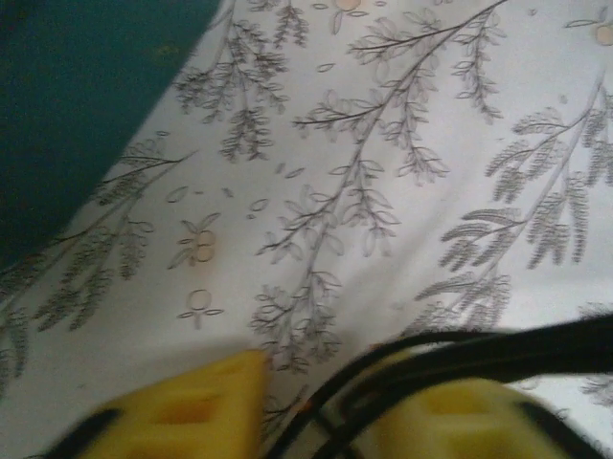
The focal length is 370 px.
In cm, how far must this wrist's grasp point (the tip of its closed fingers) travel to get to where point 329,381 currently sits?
0.6

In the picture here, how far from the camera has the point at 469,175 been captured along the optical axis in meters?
0.11

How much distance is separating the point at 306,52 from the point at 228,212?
0.06m

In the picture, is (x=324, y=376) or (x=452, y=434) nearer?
(x=452, y=434)

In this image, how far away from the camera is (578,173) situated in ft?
0.37

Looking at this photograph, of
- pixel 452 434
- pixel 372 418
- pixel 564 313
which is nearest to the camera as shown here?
pixel 452 434

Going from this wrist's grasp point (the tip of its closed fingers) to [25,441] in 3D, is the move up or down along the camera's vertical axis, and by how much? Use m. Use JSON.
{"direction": "down", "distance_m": 0.017}

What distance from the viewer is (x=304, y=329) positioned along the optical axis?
99 mm

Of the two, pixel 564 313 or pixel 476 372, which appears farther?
pixel 564 313

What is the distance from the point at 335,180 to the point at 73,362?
0.09m

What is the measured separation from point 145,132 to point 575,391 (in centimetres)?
14.0

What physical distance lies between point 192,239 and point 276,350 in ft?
0.12

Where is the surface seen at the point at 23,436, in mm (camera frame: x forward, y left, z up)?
(90, 69, -50)

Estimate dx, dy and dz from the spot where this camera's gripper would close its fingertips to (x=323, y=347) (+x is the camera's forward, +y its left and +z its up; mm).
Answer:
(4, -2, 3)

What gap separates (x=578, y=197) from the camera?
111mm

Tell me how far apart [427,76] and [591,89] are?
54mm

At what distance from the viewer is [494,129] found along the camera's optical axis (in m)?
0.12

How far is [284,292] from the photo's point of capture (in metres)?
0.10

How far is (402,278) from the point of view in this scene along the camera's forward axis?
103 millimetres

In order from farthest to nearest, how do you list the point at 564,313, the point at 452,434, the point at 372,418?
the point at 564,313 > the point at 372,418 > the point at 452,434

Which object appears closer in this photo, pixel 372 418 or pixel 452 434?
pixel 452 434

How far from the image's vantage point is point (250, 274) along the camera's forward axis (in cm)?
10.2

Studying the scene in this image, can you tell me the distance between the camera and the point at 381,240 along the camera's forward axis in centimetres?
10.6

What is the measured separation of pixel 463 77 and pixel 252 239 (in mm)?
85

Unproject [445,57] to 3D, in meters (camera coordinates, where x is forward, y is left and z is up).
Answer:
(0.121, -0.045, 0.057)

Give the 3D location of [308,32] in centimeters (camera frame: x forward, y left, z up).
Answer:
(12.1, 0.0, 6.5)

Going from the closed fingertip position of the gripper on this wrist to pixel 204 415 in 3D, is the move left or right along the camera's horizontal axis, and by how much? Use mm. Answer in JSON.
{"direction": "left", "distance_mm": 23}
